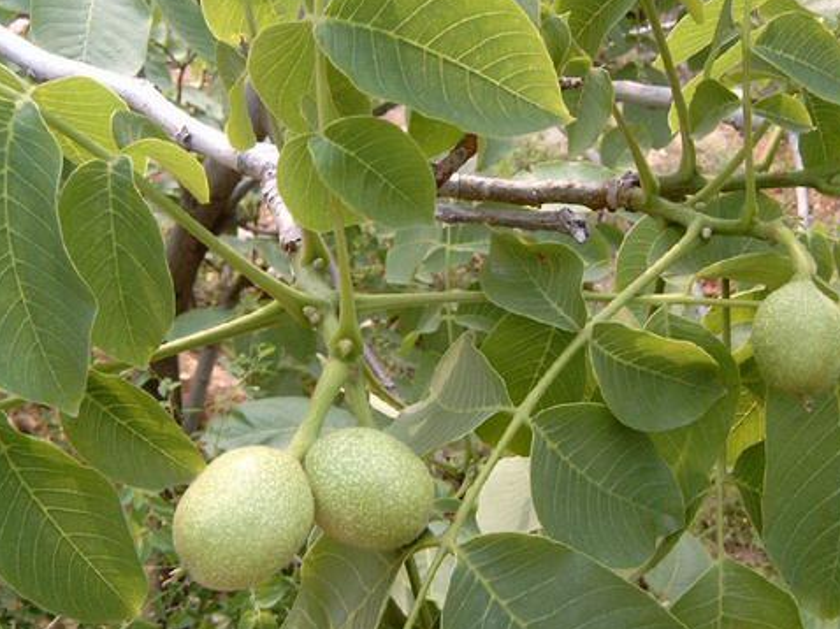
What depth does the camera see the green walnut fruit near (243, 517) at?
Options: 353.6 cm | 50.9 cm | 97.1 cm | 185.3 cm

50.9 cm

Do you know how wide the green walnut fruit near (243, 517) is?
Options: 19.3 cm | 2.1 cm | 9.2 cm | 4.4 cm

4.4 cm

